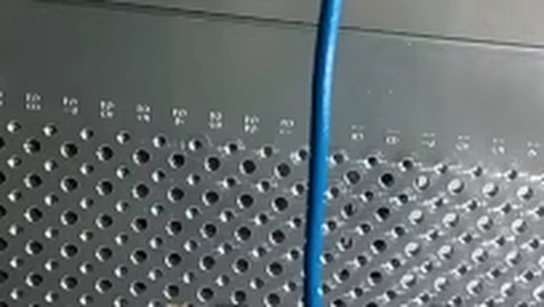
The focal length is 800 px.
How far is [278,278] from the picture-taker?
471mm

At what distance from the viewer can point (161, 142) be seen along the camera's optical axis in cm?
46.2

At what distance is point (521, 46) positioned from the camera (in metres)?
0.435

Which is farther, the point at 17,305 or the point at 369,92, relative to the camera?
the point at 17,305

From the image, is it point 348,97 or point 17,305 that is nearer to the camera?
point 348,97

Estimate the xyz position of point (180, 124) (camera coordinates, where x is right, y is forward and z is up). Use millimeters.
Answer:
(-51, 456, 16)

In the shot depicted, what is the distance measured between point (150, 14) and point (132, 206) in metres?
0.108

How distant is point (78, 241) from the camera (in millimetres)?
474

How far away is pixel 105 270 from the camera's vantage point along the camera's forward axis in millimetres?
477

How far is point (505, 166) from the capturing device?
0.449 m

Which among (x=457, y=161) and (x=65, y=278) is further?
(x=65, y=278)

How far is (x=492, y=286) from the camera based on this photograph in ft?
1.523

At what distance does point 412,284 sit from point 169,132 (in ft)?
0.546

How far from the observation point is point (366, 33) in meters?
0.439

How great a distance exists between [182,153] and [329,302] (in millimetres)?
123

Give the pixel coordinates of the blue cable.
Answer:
(324, 158)

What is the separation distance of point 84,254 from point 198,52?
0.137 metres

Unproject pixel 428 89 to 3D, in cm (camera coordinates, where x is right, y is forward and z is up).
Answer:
(8.6, 44.3, 3.5)
